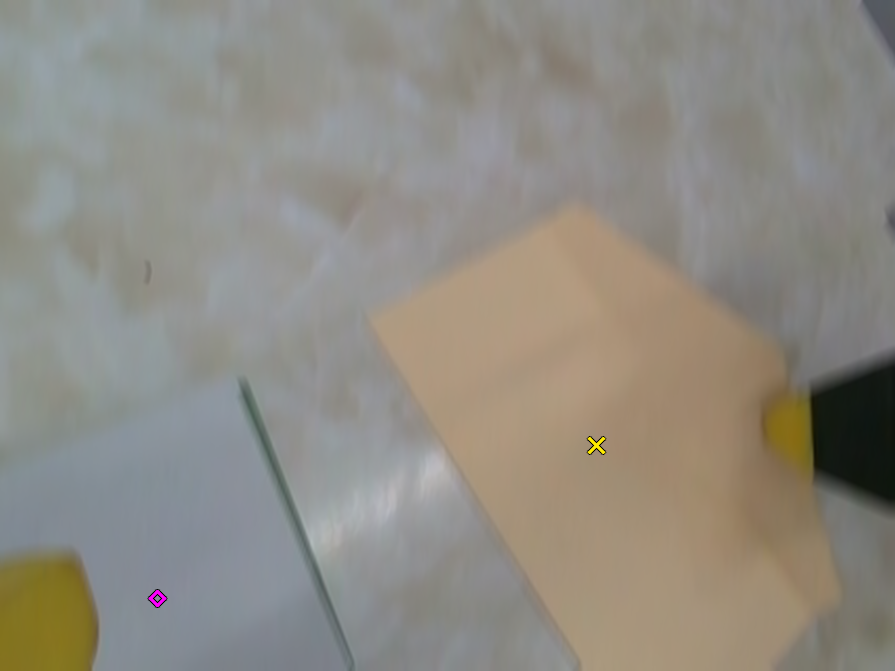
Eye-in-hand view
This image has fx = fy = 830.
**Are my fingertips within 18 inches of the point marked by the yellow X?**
Yes.

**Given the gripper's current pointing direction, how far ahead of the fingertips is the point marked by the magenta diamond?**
4.7 inches.

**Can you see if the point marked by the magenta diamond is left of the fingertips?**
Yes.

